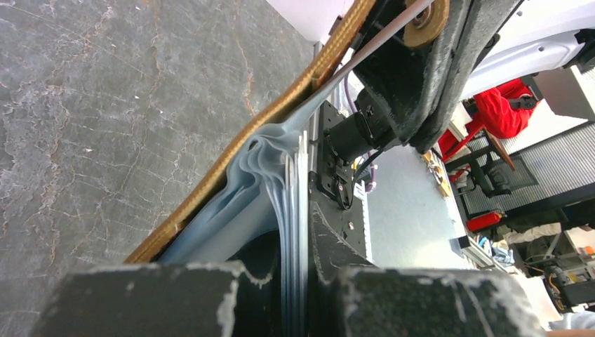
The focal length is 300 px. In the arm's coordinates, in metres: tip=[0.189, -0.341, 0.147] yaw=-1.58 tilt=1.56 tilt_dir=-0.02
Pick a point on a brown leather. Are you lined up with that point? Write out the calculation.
Brown leather: at (316, 74)
Where the gripper would land, going straight down: (178, 280)
Gap right in the picture ≈ -0.038 m (as if seen from straight overhead; perspective puts the point's pixel right of the landing spot)
Gap up in the picture ≈ 0.014 m
Picture right, in the arm's axes = (cos(yaw), sin(yaw)) = (cos(-1.58), sin(-1.58)) = (-0.009, -1.000)
Picture up, in the arm's axes = (-sin(yaw), cos(yaw)) = (1.000, -0.009)
Move = gap right × picture right + gap up × picture up = -0.038 × (-0.009, -1.000) + 0.014 × (1.000, -0.009) = (0.014, 0.038) m
Goal = tip + move = (0.189, -0.341) + (0.014, 0.038) = (0.203, -0.303) m
Distance to move = √(0.014² + 0.038²) = 0.040 m
Lined up (within 0.02 m)? 0.040 ≥ 0.02, so no
